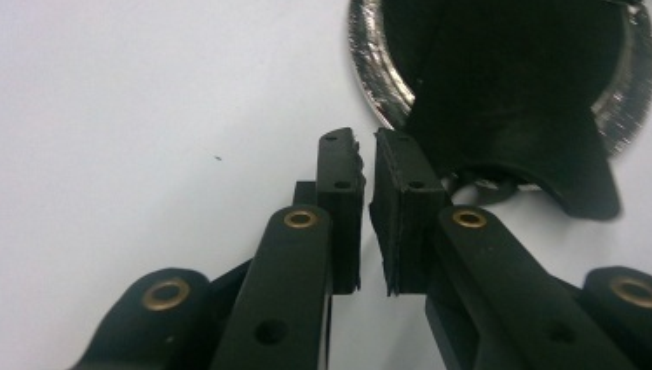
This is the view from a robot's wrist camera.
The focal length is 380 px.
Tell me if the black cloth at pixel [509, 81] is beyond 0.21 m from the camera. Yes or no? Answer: no
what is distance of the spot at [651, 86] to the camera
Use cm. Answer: The spot at [651, 86] sits about 14.3 cm away.
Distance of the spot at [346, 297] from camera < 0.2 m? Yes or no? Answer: yes
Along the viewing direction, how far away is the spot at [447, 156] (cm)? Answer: Looks like 12.0 cm.
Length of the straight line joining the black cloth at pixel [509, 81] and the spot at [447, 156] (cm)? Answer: About 4.4 cm apart.
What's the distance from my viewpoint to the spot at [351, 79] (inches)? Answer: 6.2 in or so.
